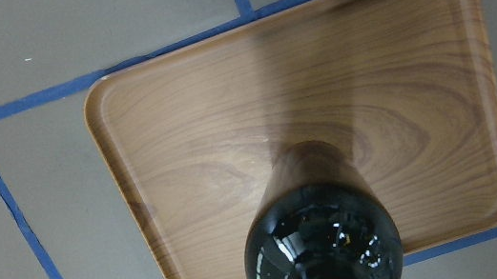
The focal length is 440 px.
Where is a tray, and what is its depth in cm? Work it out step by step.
Position in the image: (375, 69)
Opposite edges: (129, 209), (495, 80)
Size in pixels = √((495 - 129)² + (209 - 80)²) = 388 px
Physical size ≈ 31.6 cm
Distance from the camera = focal length · physical size / size in pixels = 440 · 31.6 / 388 = 35.8 cm
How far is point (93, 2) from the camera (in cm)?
32.5
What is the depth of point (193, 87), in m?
0.34
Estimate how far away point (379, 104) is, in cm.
35.2
